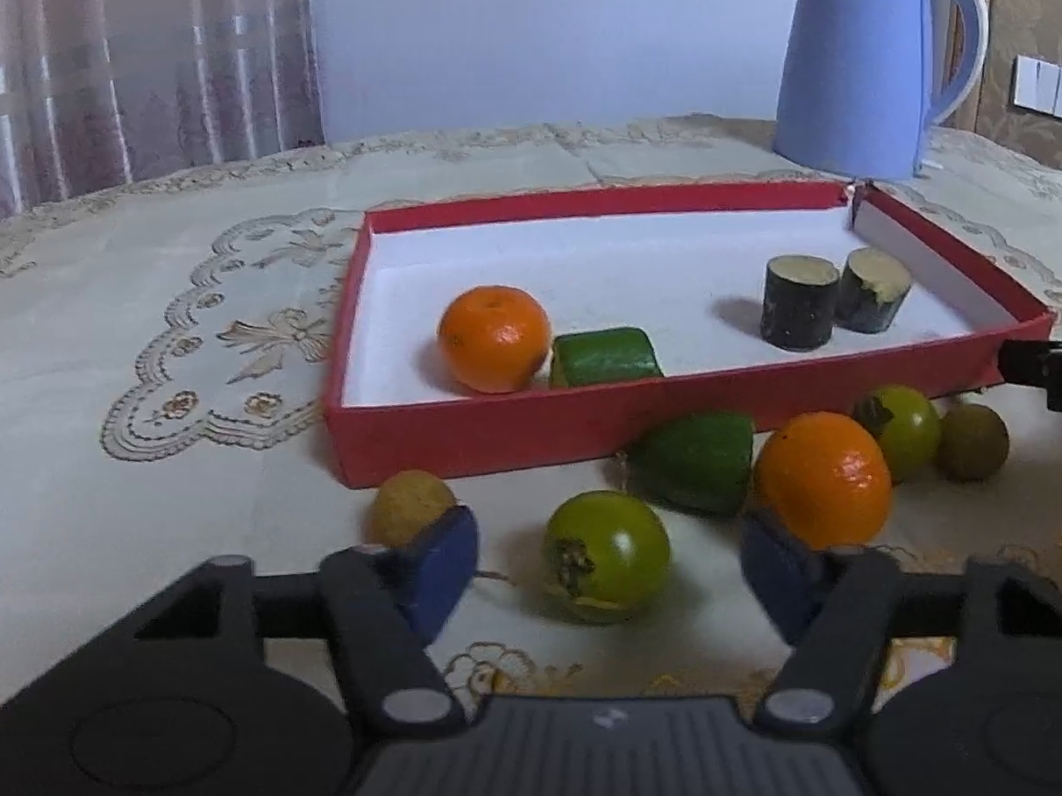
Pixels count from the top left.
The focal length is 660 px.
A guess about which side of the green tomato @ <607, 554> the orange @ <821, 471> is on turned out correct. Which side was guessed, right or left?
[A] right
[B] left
A
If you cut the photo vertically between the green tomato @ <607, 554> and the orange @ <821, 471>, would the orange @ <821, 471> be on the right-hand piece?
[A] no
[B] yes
B
